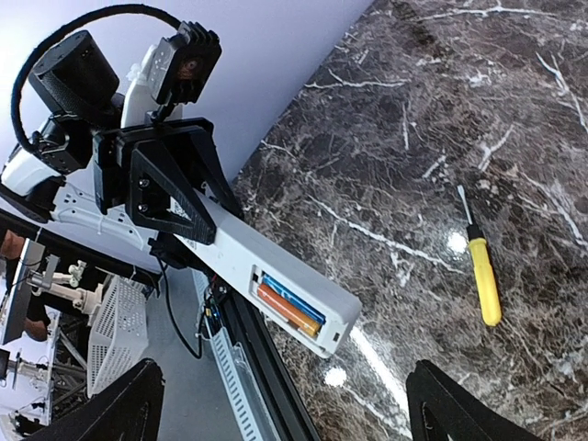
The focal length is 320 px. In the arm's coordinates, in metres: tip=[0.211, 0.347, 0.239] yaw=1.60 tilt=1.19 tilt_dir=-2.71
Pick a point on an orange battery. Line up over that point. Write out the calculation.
Orange battery: pixel (266, 293)
Going straight down, the gripper lands at: (463, 377)
Offset right in the image ≈ -0.049 m
Offset up in the image ≈ 0.053 m
Image right, in the arm's axes = (cos(yaw), sin(yaw)) = (cos(1.60), sin(1.60)) = (-0.029, 1.000)
Image up, in the arm's axes = (-sin(yaw), cos(yaw)) = (-1.000, -0.029)
Move = offset right · image right + offset up · image up = -0.049 · (-0.029, 1.000) + 0.053 · (-1.000, -0.029) = (-0.052, -0.051) m
New position = tip + move = (0.211, 0.347) + (-0.052, -0.051) = (0.159, 0.296) m
Distance to move = √((-0.052)² + (-0.051)²) = 0.073 m
Lined up before the move (within 0.02 m)? 0.073 ≥ 0.02, so no
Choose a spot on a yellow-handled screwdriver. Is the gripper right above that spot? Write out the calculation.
Yellow-handled screwdriver: pixel (482, 268)
Going straight down, the gripper lands at: (463, 377)
Offset right in the image ≈ 0.043 m
Offset up in the image ≈ 0.092 m
Image right, in the arm's axes = (cos(yaw), sin(yaw)) = (cos(1.60), sin(1.60)) = (-0.029, 1.000)
Image up, in the arm's axes = (-sin(yaw), cos(yaw)) = (-1.000, -0.029)
Move = offset right · image right + offset up · image up = 0.043 · (-0.029, 1.000) + 0.092 · (-1.000, -0.029) = (-0.093, 0.040) m
New position = tip + move = (0.211, 0.347) + (-0.093, 0.040) = (0.118, 0.387) m
Distance to move = √((-0.093)² + 0.040²) = 0.101 m
Lined up (within 0.02 m)? 0.101 ≥ 0.02, so no
